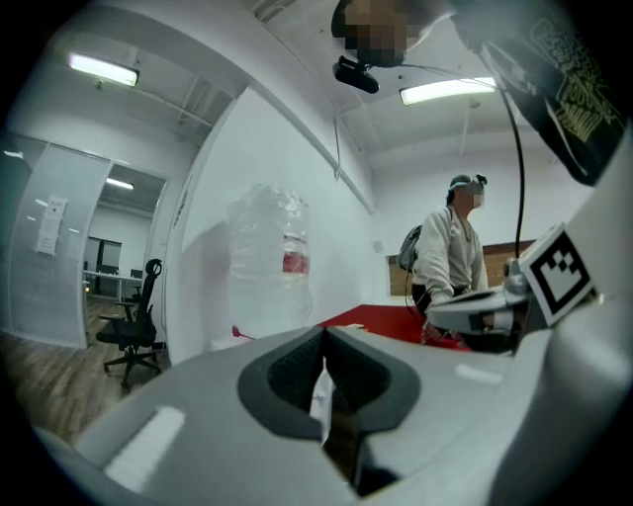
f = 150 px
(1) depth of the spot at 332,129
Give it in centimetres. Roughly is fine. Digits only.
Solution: 131
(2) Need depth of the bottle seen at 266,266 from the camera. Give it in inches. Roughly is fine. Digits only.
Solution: 14
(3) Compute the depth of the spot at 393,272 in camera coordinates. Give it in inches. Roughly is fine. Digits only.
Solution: 90
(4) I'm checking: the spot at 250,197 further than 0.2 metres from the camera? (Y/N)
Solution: Y
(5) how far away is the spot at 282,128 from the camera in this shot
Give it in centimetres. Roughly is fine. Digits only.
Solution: 77
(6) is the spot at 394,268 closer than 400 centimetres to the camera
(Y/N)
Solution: Y
